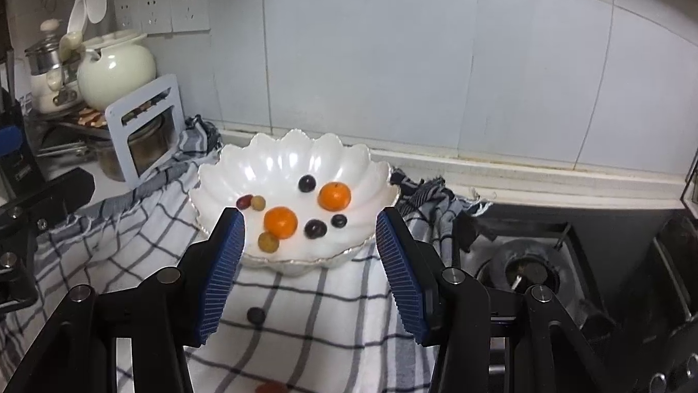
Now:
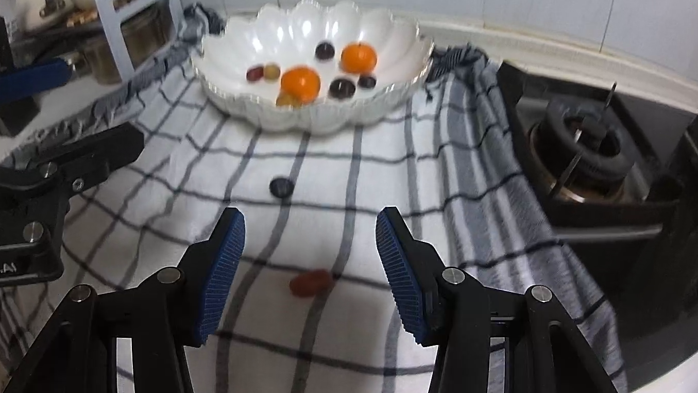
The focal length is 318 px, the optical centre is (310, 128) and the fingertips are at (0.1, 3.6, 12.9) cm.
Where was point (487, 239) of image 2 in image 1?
[411, 370]
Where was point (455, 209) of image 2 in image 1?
[389, 347]
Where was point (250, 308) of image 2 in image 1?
out of view
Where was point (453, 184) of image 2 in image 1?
[392, 326]
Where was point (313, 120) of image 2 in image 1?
[284, 264]
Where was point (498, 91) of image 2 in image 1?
[450, 242]
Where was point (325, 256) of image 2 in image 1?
[284, 372]
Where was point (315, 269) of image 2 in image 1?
[275, 380]
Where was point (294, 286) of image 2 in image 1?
[258, 391]
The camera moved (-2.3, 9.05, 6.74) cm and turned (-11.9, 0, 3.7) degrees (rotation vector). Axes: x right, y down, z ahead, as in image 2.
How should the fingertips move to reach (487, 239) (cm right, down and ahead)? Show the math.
Same point in image 1: (411, 370)
Lens distortion: too large to triangulate
Depth by eye ~ 20.5 cm
Right of the camera ~ 13.5 cm
Down from the camera ~ 8.5 cm
Offset = (right, down, depth) - fingertips = (13.5, 8.5, 20.5) - (0.1, 3.6, 12.9) = (13.4, 4.9, 7.6) cm
Between the fingers? no
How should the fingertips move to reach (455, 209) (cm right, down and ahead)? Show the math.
Same point in image 1: (389, 347)
Lens distortion: too large to triangulate
Depth by eye ~ 22.6 cm
Right of the camera ~ 11.4 cm
Down from the camera ~ 6.4 cm
Offset = (right, down, depth) - fingertips = (11.4, 6.4, 22.6) - (0.1, 3.6, 12.9) = (11.3, 2.8, 9.7) cm
Between the fingers? no
